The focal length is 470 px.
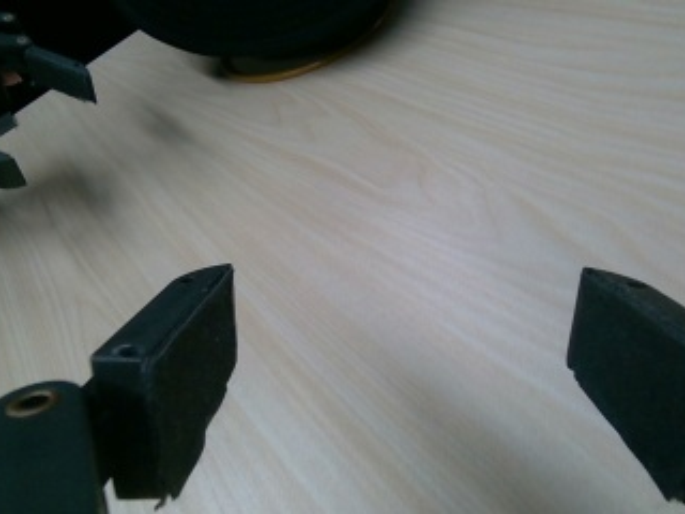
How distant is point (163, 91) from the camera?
1.391 feet

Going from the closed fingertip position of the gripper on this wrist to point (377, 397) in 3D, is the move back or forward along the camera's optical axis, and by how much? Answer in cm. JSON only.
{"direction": "forward", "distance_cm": 6.7}

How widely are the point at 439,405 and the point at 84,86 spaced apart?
288 mm

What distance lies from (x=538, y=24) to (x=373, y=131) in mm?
128

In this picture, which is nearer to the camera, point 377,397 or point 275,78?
point 377,397

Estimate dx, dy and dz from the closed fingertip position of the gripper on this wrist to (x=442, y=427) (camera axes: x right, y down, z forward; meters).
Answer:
(0.023, 0.054, 0.052)

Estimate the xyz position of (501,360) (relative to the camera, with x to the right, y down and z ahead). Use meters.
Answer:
(0.059, 0.039, 0.171)

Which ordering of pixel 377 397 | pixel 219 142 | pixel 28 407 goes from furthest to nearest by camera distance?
pixel 219 142, pixel 377 397, pixel 28 407

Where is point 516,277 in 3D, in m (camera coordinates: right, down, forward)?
(0.072, 0.008, 0.189)

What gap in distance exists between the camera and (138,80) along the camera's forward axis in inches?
18.06

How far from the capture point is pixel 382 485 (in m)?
0.160

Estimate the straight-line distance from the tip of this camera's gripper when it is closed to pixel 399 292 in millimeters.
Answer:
94

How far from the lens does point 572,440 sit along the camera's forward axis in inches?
5.79

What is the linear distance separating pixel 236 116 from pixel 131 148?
0.313ft

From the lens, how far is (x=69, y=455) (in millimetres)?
53

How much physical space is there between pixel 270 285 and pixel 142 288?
0.085m

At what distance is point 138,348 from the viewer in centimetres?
6.6

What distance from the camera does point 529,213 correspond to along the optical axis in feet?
0.674

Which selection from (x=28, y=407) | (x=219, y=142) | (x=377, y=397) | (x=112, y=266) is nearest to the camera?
(x=28, y=407)

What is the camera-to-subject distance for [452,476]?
0.153 metres

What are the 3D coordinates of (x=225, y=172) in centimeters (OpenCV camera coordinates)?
(-7.7, -5.6, 30.9)

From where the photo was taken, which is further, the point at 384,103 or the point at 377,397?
the point at 384,103

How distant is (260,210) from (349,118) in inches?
3.33

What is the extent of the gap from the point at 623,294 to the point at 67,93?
33.7cm

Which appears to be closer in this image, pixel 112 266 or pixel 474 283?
pixel 474 283

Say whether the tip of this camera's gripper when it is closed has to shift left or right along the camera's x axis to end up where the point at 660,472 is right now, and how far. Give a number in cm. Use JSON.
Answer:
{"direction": "right", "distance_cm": 3.8}

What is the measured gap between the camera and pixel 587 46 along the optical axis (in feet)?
0.856
